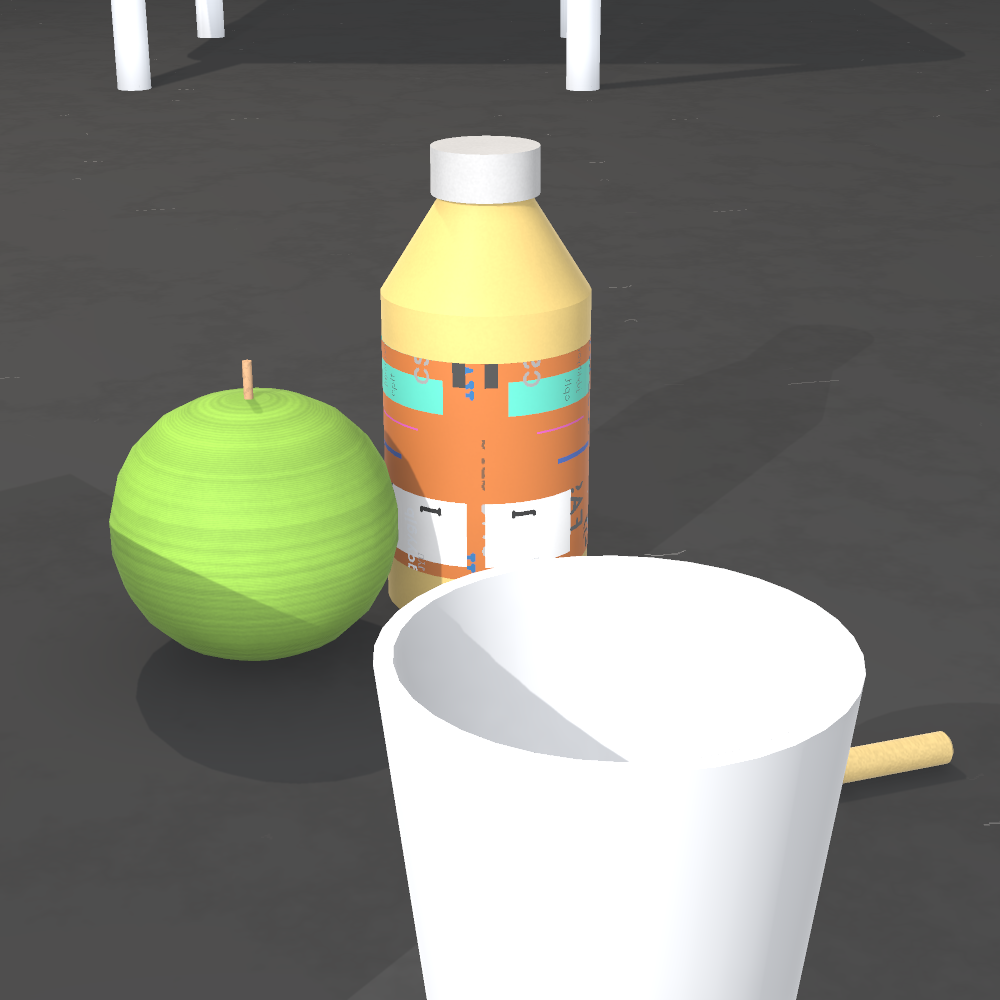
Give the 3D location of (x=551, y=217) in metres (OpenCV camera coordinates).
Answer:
(0.030, -0.162, 1.014)

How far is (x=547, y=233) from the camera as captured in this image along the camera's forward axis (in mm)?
481

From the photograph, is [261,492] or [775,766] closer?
[775,766]

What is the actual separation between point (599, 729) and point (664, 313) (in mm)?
528

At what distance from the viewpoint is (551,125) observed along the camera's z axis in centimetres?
131.7

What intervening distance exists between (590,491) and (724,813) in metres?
0.36

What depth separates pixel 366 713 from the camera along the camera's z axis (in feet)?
1.49

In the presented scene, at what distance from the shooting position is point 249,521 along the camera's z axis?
0.44 meters

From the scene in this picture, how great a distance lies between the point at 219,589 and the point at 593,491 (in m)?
0.19

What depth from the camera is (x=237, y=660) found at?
48.1 cm

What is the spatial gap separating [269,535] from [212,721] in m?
0.05

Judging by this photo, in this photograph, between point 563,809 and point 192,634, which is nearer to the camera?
point 563,809

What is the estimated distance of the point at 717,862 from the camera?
0.24m

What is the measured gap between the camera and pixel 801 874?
10.12 inches

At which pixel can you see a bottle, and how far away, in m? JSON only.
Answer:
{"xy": [485, 374], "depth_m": 0.472}

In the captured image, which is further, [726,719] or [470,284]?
[470,284]

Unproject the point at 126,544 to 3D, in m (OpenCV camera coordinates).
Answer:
(-0.096, 0.011, 0.456)

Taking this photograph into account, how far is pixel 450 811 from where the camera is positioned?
0.818 ft
